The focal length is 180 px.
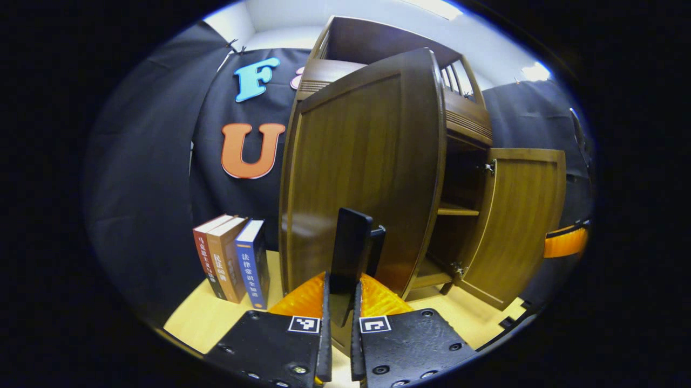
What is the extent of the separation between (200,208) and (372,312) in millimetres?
923

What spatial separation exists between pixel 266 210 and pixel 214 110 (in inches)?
25.26

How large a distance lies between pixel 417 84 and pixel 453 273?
0.624m

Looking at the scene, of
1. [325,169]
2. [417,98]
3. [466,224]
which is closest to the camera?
[417,98]

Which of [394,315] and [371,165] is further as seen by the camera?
[371,165]

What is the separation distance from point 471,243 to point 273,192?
2.611ft

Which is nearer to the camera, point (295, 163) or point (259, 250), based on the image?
point (295, 163)

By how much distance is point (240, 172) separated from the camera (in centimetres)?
67.4

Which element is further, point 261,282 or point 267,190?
point 267,190

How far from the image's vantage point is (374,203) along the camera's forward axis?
156mm

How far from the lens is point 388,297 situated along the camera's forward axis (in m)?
0.089

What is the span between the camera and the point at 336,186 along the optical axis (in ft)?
0.662

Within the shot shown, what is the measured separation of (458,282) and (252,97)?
1.225 meters

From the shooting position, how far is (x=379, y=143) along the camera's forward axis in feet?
0.493

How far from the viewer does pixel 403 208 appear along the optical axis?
131 millimetres

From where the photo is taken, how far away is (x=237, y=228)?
371 millimetres

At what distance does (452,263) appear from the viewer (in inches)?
18.68

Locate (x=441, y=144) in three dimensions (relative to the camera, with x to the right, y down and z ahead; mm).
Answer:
(70, -43, 104)

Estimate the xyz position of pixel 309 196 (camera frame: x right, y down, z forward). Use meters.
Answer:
(-0.051, 0.000, 0.256)

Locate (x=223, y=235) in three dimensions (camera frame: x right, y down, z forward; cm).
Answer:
(-26.3, 9.8, 30.2)

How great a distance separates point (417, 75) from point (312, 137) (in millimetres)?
186

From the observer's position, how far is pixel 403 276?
0.128 m

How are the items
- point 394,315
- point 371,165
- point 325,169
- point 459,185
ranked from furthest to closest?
1. point 459,185
2. point 325,169
3. point 371,165
4. point 394,315
